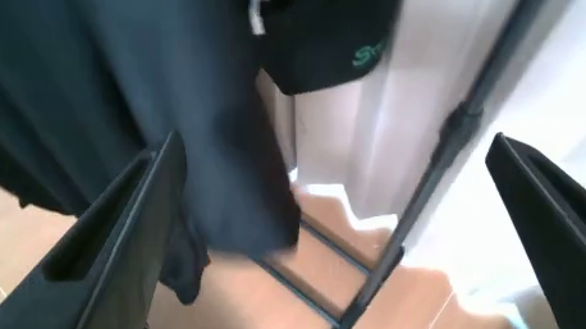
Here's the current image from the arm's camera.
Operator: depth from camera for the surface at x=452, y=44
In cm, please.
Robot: Approx. 61.5 centimeters.
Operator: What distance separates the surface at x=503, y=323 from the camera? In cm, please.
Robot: Approx. 113.6 centimeters.
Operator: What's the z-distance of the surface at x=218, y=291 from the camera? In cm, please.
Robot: Approx. 111.7 centimeters.
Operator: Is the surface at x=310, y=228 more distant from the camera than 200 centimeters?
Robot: No.
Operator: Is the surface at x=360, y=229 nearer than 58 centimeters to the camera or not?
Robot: No.
